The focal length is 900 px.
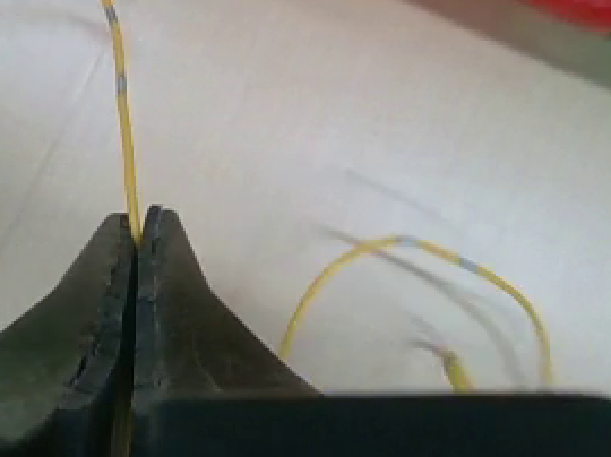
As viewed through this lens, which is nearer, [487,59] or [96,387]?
[96,387]

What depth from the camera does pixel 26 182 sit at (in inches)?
7.87

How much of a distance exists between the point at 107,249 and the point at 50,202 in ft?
0.277

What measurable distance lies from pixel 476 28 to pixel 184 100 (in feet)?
0.235

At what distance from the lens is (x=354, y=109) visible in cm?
21.2

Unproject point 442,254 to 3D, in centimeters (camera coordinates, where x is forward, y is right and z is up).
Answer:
(21.6, 3.1, -0.6)

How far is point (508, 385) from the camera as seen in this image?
219 millimetres

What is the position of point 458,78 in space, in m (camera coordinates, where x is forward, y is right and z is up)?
(0.216, 0.036, 0.036)

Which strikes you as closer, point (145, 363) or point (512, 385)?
point (145, 363)

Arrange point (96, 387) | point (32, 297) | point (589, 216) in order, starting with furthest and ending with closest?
1. point (589, 216)
2. point (32, 297)
3. point (96, 387)

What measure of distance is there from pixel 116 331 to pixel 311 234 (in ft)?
0.388

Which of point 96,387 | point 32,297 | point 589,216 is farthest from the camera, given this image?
point 589,216

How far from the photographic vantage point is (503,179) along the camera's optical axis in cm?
21.8

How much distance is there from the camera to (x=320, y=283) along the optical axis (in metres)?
0.212

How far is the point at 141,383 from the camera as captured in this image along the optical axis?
8.1 cm

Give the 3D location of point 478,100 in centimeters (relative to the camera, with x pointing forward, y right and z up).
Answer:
(21.7, 4.0, 3.0)

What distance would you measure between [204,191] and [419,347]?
6.1 cm

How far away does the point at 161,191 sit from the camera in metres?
0.205

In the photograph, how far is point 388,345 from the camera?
0.704 ft

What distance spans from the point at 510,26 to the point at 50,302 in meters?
0.150

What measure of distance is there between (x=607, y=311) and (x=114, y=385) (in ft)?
0.539

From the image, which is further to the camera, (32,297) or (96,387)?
(32,297)

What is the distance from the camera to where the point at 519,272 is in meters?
0.219
